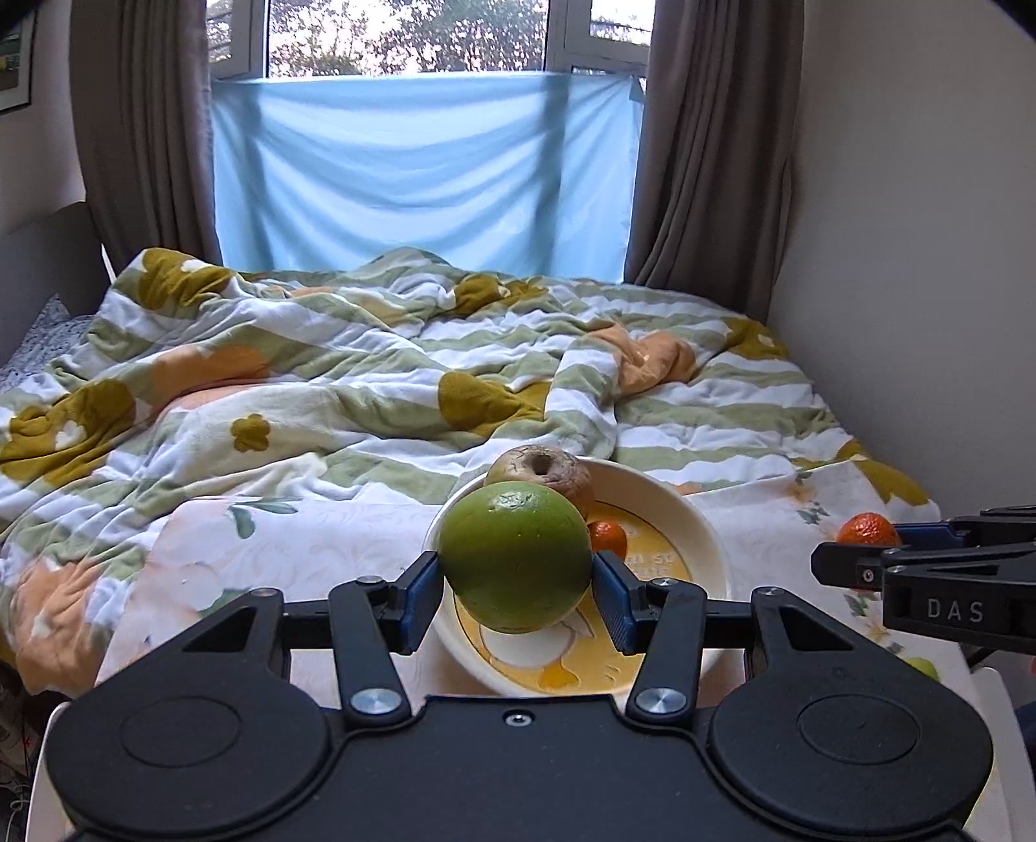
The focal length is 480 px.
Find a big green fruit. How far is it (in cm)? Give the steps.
Location: (512, 542)
Edges: (479, 489), (557, 620)
Size in the image = sqrt((557 - 479)**2 + (620 - 489)**2) = 152 px
Actual size ~ 4.5 cm
Distance = focal length * actual size / size in the image = 480 * 4.5 / 152 = 14.2 cm
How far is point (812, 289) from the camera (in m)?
1.033
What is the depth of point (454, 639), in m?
0.245
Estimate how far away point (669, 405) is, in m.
0.830
